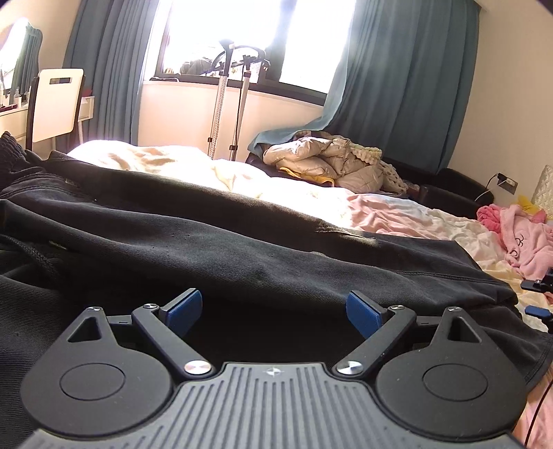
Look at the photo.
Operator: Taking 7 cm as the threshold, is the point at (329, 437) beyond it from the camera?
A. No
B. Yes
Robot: A
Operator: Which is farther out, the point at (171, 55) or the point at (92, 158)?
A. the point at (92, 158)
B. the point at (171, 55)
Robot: B
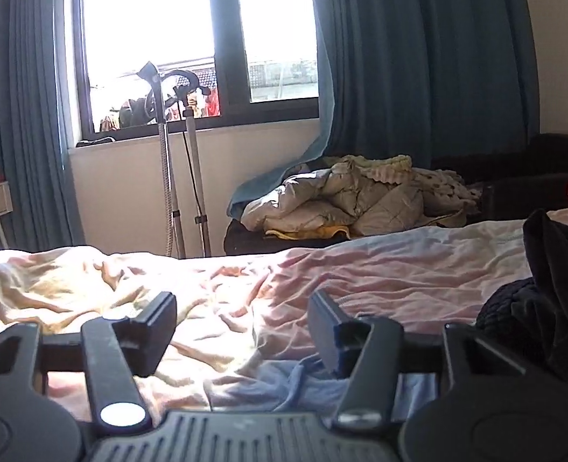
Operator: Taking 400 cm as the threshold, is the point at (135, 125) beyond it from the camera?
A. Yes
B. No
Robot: B
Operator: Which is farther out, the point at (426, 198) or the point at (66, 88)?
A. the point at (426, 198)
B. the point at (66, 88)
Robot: B
